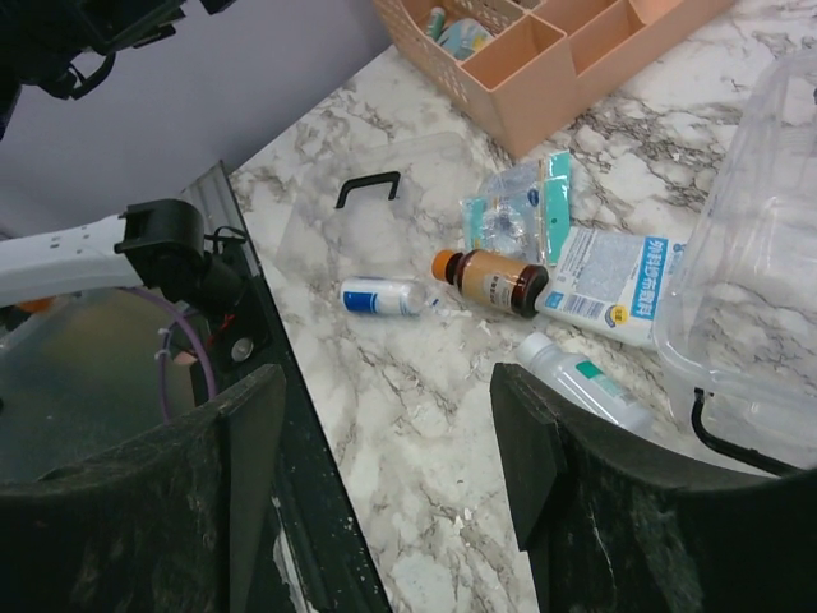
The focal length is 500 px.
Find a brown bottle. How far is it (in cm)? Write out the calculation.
Position in the image: (487, 277)
Opposite edges: (481, 302), (495, 254)
Size in pixels = √((495 − 481)² + (302 − 254)²) = 50 px
Real size ≈ 4.1 cm
Distance from the camera = focal length × real size / size in pixels = 500 × 4.1 / 50 = 41.0 cm
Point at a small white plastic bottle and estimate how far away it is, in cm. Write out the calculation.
Position in the image: (568, 373)
Opposite edges: (526, 340), (649, 432)
Size in pixels = √((649 − 526)² + (432 − 340)²) = 154 px
Real size ≈ 10.2 cm
Distance from the camera = focal length × real size / size in pixels = 500 × 10.2 / 154 = 33.1 cm
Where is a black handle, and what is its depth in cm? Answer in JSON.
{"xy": [384, 178], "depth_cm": 55.5}
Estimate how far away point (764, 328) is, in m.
0.340
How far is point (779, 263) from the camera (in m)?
0.355
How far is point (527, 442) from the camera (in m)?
0.107
